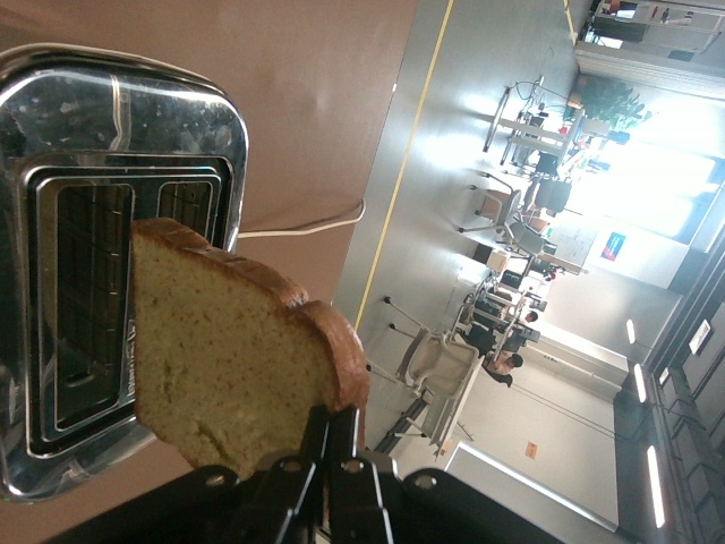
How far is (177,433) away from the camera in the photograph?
0.217 meters

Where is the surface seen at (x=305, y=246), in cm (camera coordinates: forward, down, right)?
(74.1, -4.6, -10.1)

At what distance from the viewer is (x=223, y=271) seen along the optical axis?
180 mm

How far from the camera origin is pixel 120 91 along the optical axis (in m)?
0.198

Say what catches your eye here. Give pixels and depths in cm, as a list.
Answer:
- bread (232, 357): 18.4 cm

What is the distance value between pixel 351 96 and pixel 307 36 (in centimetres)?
14.8

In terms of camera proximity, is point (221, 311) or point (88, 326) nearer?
point (221, 311)

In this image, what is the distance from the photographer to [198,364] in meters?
0.199

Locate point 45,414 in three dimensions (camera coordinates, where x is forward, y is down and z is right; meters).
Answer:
(0.227, 0.073, -0.167)

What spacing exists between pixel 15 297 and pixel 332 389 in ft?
0.499

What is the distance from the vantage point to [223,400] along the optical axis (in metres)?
0.191

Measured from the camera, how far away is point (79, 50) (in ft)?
0.608

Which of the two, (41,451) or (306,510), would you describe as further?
(41,451)

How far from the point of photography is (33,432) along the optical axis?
0.225 meters

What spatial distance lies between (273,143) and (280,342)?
46.2 centimetres

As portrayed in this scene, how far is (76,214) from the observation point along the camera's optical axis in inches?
9.54

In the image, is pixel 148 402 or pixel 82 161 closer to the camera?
pixel 82 161

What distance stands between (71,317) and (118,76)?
15.7cm
